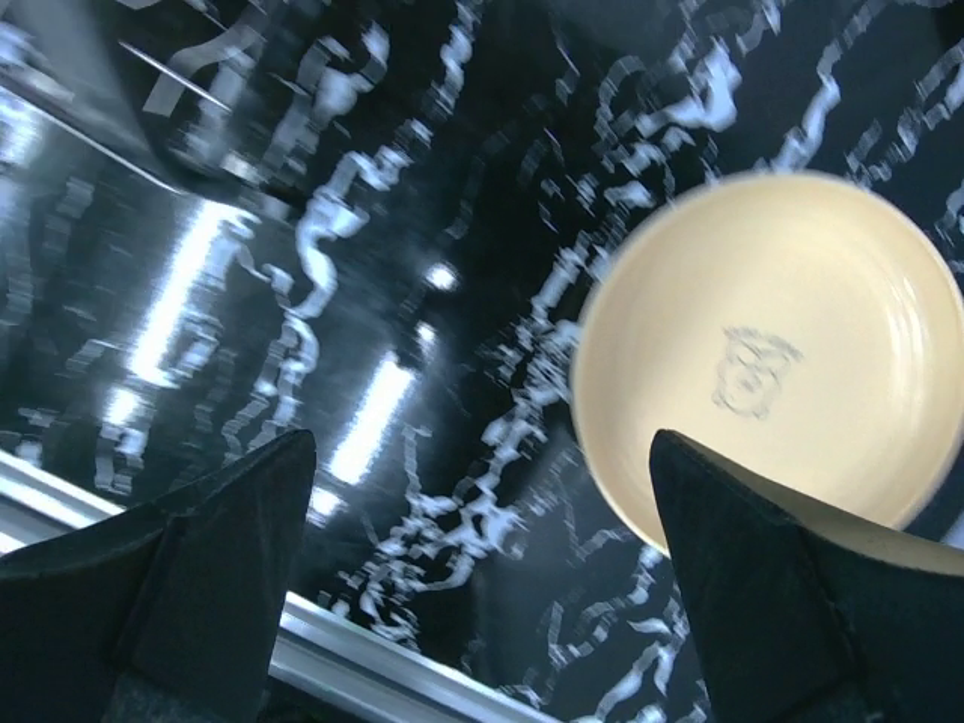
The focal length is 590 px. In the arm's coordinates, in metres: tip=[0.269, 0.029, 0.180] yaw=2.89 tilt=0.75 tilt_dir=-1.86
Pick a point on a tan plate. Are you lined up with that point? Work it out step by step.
Tan plate: pixel (774, 323)
Going straight down, the gripper lands at: (476, 364)
Error right in the picture ≈ 0.155 m
Error up in the picture ≈ 0.021 m
Picture right, in the arm's axes = (cos(yaw), sin(yaw)) = (cos(2.89), sin(2.89)) = (-0.969, 0.249)
Picture up, in the arm's axes = (-sin(yaw), cos(yaw)) = (-0.249, -0.969)
Move = error right × picture right + error up × picture up = 0.155 × (-0.969, 0.249) + 0.021 × (-0.249, -0.969) = (-0.155, 0.018) m
Target = tip + move = (0.269, 0.029) + (-0.155, 0.018) = (0.114, 0.047) m
Length of the move = √((-0.155)² + 0.018²) = 0.156 m
Lined up (within 0.02 m)? 0.156 ≥ 0.02, so no
